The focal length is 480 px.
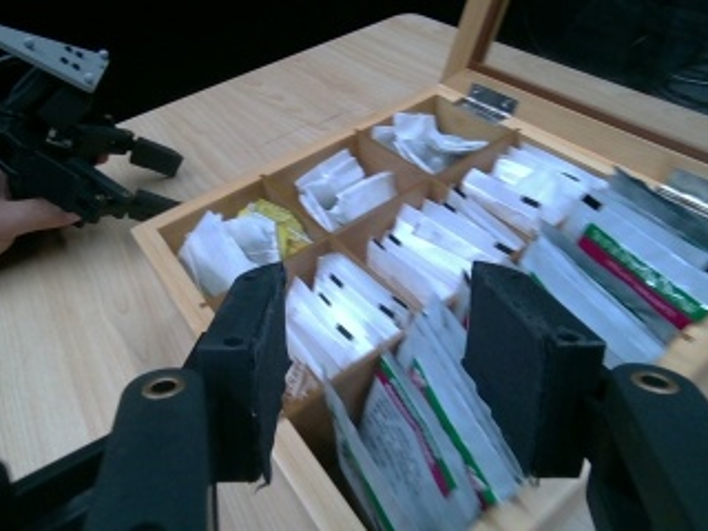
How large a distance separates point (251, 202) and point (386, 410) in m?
0.150

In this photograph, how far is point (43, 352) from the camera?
0.975ft

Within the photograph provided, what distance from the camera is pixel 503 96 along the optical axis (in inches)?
12.06

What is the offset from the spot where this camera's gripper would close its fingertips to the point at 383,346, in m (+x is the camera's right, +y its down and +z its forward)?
(0.007, 0.026, 0.080)

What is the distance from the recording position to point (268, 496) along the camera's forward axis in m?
0.228

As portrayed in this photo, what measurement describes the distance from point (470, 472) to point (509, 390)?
7.9 cm

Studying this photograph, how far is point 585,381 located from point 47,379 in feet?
1.012

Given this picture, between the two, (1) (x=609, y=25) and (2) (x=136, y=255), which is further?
(1) (x=609, y=25)

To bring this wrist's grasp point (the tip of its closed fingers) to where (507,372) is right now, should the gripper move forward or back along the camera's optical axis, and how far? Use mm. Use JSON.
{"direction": "back", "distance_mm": 27}

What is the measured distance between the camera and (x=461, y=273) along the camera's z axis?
0.221m

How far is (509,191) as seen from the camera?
0.255 metres

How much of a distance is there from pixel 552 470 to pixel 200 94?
541 mm

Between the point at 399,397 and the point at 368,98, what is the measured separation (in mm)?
377

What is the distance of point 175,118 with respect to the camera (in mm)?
497

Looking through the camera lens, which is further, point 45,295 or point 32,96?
point 45,295

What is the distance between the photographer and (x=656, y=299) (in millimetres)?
197

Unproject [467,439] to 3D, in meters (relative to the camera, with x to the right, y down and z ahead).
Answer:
(0.036, 0.056, 0.155)

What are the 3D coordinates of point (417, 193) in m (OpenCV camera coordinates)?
(0.034, -0.039, 0.264)

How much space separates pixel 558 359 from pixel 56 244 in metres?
0.400

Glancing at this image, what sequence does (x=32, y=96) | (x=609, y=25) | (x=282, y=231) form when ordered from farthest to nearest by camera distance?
(x=609, y=25)
(x=32, y=96)
(x=282, y=231)

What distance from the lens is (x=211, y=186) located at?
1.345 ft

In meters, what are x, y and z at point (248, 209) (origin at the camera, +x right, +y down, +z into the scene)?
(-0.060, -0.032, 0.274)

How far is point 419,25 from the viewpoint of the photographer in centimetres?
60.9

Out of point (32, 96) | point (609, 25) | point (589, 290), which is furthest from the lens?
point (609, 25)

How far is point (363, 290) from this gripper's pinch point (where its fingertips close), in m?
0.108

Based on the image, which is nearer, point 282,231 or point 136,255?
point 282,231

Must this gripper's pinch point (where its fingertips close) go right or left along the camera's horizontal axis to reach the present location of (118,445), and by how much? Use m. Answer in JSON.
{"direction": "left", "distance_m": 0.033}
